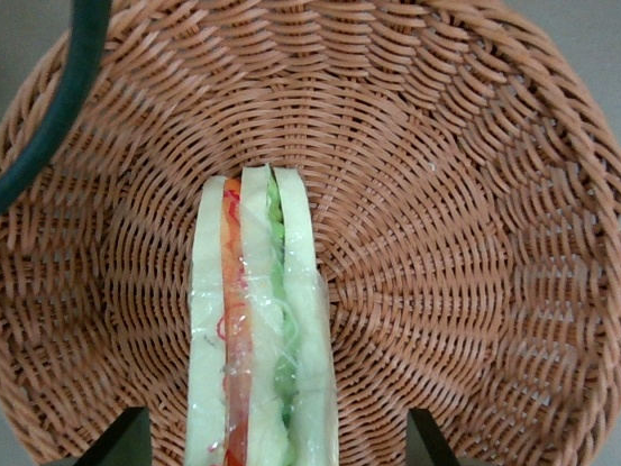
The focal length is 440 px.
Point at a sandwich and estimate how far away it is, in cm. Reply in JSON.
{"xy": [261, 336], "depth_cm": 15.1}
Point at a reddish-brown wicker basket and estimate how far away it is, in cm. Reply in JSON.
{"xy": [491, 225], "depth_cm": 21.6}
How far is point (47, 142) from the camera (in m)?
0.150
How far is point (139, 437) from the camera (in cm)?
14.0
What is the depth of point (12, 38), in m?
0.229
